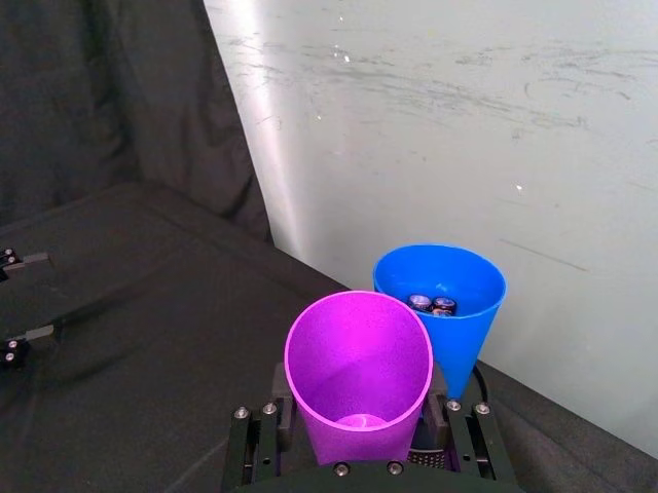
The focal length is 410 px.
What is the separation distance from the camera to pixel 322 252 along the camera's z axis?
1010mm

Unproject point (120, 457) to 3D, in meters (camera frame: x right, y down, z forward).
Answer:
(-0.166, 0.169, 0.322)

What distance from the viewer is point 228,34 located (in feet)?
2.88

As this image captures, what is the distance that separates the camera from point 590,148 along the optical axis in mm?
461

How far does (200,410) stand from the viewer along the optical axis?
35.2 cm

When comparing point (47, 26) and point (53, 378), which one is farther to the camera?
point (47, 26)

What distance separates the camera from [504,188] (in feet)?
1.85

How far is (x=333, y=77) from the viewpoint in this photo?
711 mm

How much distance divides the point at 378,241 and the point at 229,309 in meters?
0.43

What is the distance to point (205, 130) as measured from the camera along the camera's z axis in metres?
0.81

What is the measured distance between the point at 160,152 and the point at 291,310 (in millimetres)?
527

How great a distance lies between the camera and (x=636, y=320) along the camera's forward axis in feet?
1.68

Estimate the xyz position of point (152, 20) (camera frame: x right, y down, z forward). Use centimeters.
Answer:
(-30.4, -39.5, 69.6)

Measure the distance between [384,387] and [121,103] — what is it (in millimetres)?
752

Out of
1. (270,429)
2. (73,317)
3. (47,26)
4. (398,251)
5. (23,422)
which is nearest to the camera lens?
(270,429)

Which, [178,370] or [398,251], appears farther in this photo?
[178,370]

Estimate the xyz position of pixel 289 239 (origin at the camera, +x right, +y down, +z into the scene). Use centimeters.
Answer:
(-10.3, -2.0, 108.1)

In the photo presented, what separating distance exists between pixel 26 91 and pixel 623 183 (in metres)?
0.85

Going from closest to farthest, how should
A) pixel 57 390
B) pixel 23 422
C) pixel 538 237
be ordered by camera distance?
1. pixel 23 422
2. pixel 57 390
3. pixel 538 237

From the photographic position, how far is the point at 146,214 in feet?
2.17

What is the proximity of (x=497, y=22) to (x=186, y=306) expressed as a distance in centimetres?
49.4

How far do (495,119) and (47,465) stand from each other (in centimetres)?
59.8

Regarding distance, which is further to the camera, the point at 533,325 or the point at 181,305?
the point at 533,325
